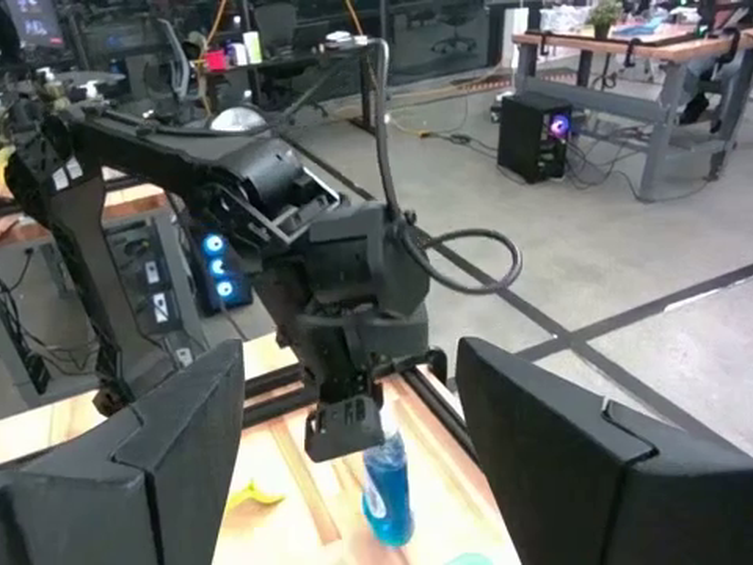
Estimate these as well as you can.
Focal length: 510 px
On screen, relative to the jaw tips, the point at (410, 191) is higher.
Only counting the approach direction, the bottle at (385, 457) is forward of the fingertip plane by 0.299 m.
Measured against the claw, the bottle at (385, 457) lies right.
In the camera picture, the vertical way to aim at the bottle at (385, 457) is down.
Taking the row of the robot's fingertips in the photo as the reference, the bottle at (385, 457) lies below it.
